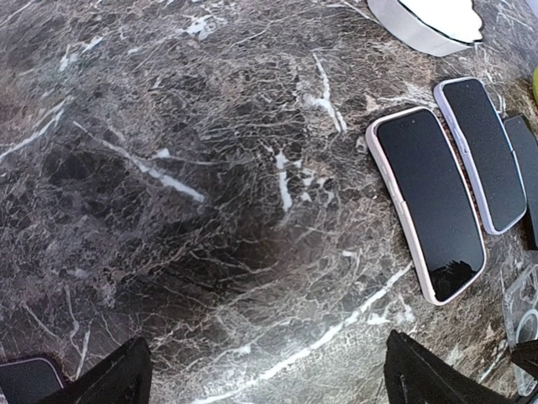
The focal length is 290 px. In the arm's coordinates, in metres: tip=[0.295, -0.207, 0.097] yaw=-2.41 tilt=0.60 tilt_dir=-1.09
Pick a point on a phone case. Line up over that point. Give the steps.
Phone case: at (372, 142)
Where the gripper would land: (245, 310)
Offset right in the picture ≈ 0.090 m
Offset up in the picture ≈ 0.110 m
Picture right, in the arm's axes = (cos(yaw), sin(yaw)) = (cos(-2.41), sin(-2.41)) = (-0.744, -0.668)
Picture up, in the arm's axes = (-sin(yaw), cos(yaw)) = (0.668, -0.744)
Move = offset right · picture right + offset up · picture up = 0.090 · (-0.744, -0.668) + 0.110 · (0.668, -0.744) = (0.007, -0.142) m
New position = tip + move = (0.295, -0.207) + (0.007, -0.142) = (0.302, -0.349) m
Distance to move = √(0.007² + (-0.142)²) = 0.142 m
Lined up to begin with (within 0.02 m)? 0.142 ≥ 0.02, so no
